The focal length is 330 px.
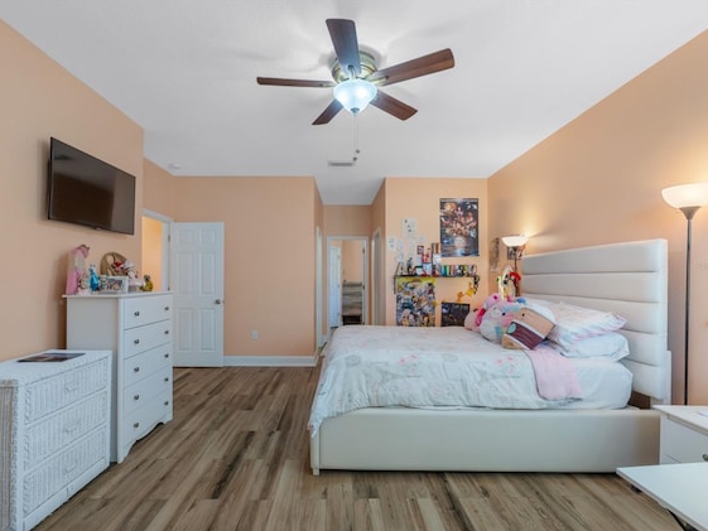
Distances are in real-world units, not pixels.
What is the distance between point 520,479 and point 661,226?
189 cm

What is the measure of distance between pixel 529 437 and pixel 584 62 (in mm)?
2445

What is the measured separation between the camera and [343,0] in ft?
5.51

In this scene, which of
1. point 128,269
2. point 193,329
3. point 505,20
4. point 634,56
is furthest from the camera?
point 193,329

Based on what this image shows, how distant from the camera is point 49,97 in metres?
2.08

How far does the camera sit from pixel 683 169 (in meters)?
2.14

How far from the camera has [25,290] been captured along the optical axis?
76.1 inches

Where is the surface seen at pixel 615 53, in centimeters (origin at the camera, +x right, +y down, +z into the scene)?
(163, -133, 215)

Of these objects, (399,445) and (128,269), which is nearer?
(399,445)

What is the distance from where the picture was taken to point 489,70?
7.47ft

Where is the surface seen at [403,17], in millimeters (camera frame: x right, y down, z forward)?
(259, -1345, 1803)

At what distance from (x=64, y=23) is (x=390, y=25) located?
1840mm

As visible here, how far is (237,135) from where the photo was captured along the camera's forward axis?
3249 millimetres

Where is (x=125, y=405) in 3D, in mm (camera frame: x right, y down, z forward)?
(-1608, 982, 2229)

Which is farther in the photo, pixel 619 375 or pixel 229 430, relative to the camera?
pixel 229 430

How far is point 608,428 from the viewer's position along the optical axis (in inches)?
84.5

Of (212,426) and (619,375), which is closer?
(619,375)

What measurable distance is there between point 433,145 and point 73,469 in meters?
3.91

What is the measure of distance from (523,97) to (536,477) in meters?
2.71

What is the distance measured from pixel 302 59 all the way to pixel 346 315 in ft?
23.2

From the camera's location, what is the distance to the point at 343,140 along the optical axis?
11.2 feet

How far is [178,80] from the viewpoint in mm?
2306

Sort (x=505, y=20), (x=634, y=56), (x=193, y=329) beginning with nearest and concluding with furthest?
(x=505, y=20) → (x=634, y=56) → (x=193, y=329)
